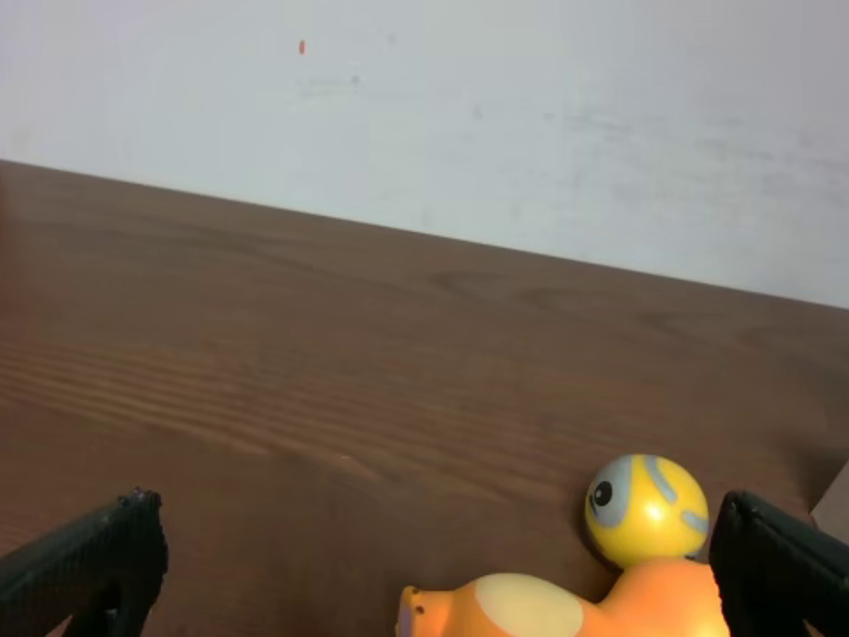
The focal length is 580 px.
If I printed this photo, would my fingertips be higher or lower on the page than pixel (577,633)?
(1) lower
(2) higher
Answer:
2
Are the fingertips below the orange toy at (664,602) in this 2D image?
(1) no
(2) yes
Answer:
1
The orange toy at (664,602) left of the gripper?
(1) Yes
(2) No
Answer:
2
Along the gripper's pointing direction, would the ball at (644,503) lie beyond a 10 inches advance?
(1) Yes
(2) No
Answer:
2
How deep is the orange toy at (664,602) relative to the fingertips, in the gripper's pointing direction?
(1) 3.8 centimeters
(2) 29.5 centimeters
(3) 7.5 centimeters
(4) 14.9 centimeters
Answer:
3
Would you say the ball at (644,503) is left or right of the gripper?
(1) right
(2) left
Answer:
1
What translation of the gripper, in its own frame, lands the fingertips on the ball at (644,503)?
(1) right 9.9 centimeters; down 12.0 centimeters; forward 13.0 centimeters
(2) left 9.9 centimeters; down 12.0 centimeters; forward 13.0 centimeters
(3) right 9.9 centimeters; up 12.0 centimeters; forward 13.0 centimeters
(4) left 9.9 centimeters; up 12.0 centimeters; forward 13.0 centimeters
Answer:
1
